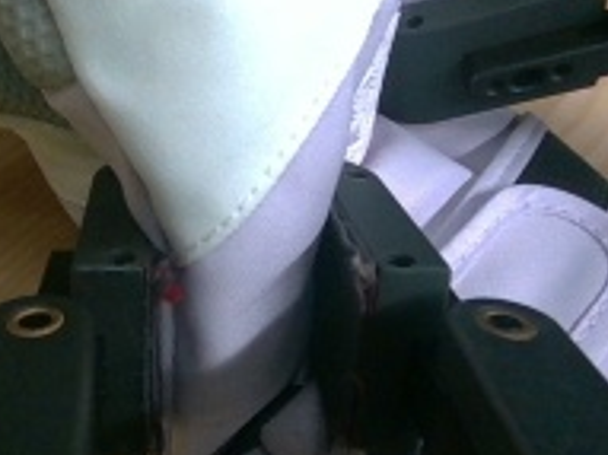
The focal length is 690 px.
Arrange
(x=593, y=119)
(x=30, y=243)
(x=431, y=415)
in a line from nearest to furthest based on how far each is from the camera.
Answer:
(x=431, y=415), (x=30, y=243), (x=593, y=119)

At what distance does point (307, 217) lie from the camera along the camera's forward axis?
0.082 m

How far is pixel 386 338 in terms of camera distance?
0.077 meters

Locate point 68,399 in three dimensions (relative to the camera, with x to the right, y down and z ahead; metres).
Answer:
(-0.020, 0.015, 0.057)

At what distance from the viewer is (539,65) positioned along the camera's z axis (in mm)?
121

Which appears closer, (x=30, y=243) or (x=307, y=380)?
(x=307, y=380)

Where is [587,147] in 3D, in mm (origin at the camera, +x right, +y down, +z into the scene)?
(94, -28, 258)

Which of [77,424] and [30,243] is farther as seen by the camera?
[30,243]

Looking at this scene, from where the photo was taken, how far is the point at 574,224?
0.351 ft

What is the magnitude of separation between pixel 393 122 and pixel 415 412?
5.3 centimetres

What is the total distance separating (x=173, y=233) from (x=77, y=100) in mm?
18

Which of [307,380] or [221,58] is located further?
[307,380]

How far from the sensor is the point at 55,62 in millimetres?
70

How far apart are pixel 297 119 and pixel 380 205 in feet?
0.059

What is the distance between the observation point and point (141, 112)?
70 mm

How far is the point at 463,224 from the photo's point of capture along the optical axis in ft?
0.330

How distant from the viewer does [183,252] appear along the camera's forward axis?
0.250ft

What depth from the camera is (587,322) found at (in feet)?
0.319

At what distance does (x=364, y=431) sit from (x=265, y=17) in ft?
0.154

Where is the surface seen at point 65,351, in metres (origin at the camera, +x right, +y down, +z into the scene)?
(-0.022, 0.012, 0.063)

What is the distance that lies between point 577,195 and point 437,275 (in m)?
0.046

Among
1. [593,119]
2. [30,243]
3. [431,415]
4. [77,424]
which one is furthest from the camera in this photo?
[593,119]

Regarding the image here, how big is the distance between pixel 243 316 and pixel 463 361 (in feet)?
0.086
